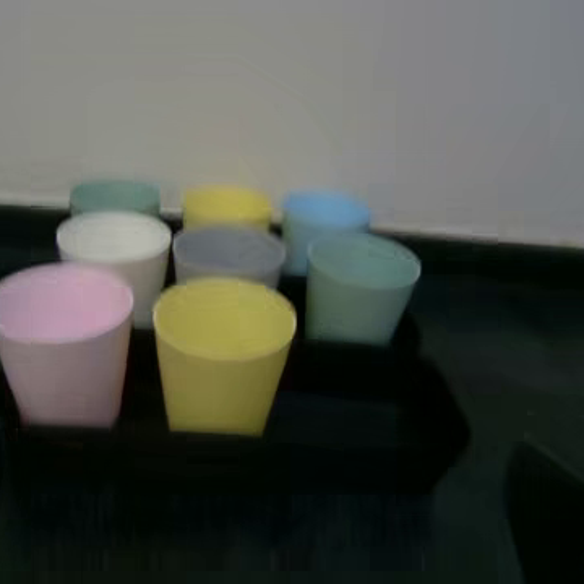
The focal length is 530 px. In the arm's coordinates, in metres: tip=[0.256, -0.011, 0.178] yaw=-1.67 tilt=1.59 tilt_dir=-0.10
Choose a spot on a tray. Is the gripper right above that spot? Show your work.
Tray: pixel (377, 427)
Spot straight below the gripper: below the image
Error right in the image ≈ 0.096 m
Error up in the image ≈ 0.197 m
Image right, in the arm's axes = (cos(yaw), sin(yaw)) = (cos(-1.67), sin(-1.67)) = (-0.099, -0.995)
Image up, in the arm's axes = (-sin(yaw), cos(yaw)) = (0.995, -0.099)
Move = error right · image right + error up · image up = 0.096 · (-0.099, -0.995) + 0.197 · (0.995, -0.099) = (0.187, -0.115) m
New position = tip + move = (0.256, -0.011) + (0.187, -0.115) = (0.443, -0.126) m
Length of the move = √(0.187² + (-0.115)²) = 0.220 m
Lined up (within 0.02 m)? 0.220 ≥ 0.02, so no
